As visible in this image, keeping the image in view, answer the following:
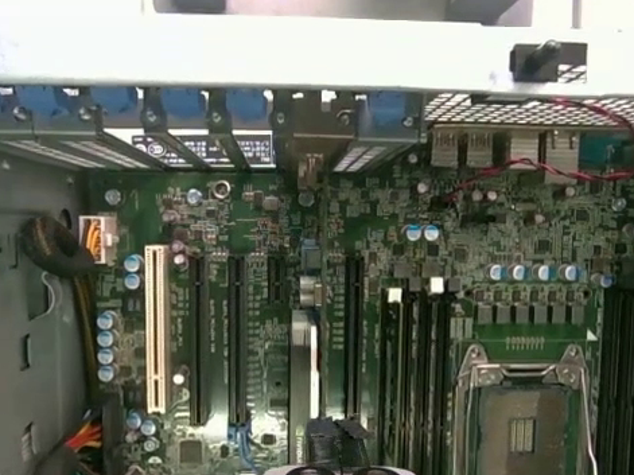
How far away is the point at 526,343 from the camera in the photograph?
287 mm

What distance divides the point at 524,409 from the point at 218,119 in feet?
0.752

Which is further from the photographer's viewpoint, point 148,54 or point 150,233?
point 150,233

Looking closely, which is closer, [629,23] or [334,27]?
[334,27]

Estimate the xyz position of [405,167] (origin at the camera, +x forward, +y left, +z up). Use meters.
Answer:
(0.282, -0.047, 0.036)

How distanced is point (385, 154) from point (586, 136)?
5.26 inches

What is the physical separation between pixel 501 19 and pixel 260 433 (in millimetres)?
263

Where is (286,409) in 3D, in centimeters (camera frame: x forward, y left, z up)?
(28.0, 1.7, -9.3)

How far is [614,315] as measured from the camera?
0.288 metres

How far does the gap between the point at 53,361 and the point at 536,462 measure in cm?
25.8

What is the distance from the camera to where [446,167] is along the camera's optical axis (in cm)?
28.1

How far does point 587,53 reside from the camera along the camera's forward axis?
135mm

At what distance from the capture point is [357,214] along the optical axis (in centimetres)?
28.2

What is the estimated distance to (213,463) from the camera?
0.277 metres

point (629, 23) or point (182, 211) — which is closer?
point (182, 211)

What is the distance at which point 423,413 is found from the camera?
0.283 m

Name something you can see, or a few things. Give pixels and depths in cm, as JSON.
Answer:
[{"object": "gpu", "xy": [302, 372], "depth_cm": 27.9}, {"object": "processor socket", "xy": [521, 432], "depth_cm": 28.7}]

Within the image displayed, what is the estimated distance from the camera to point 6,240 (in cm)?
20.2
